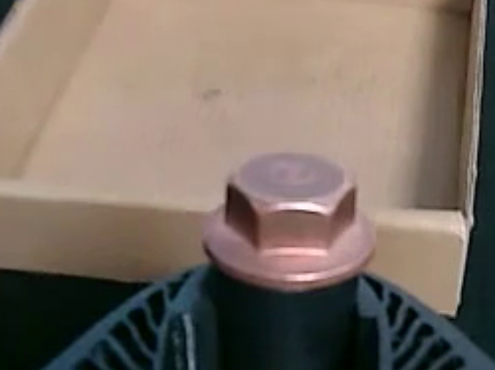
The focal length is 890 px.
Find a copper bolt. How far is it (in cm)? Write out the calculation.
Location: (288, 230)
Edges: (208, 221), (365, 221)
Span in pixels = 365 - 208 = 157 px
Physical span ≈ 2.1 cm
Depth = focal length * physical span / span in pixels = 890 * 2.1 / 157 = 11.9 cm
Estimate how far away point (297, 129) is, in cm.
32.5
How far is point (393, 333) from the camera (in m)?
0.116
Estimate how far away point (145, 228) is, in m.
0.260
